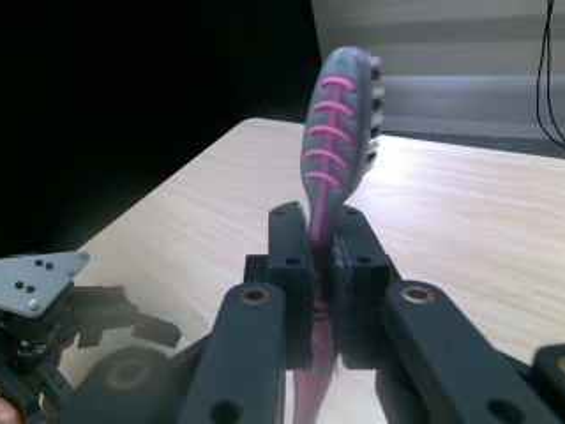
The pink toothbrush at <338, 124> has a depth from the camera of 82 mm.
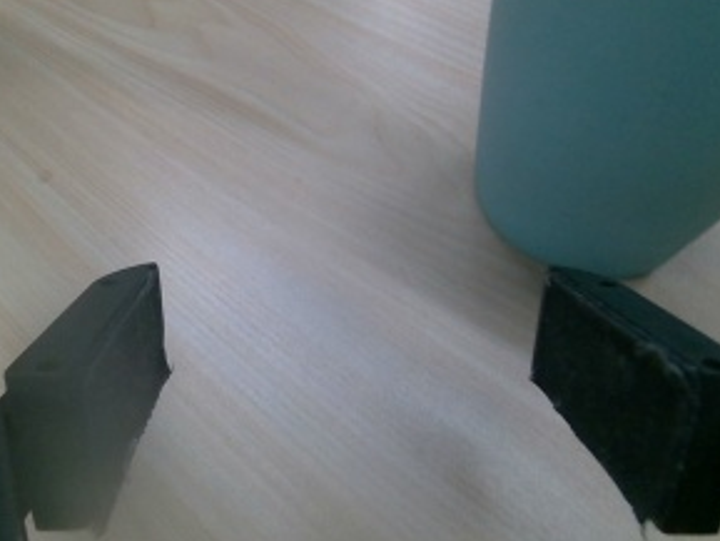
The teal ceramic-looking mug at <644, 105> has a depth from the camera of 110 mm.
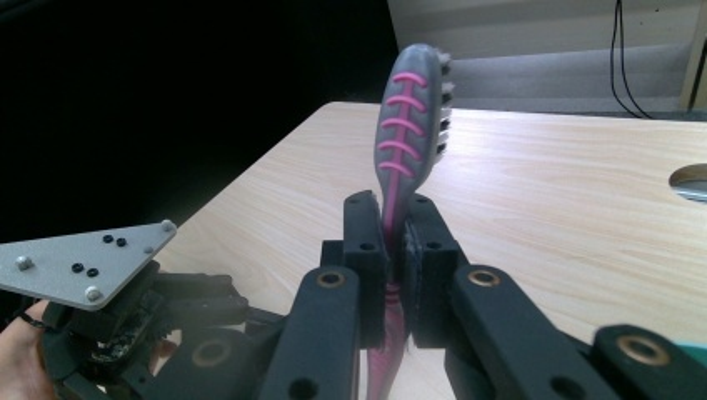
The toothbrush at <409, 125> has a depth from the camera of 83 mm.
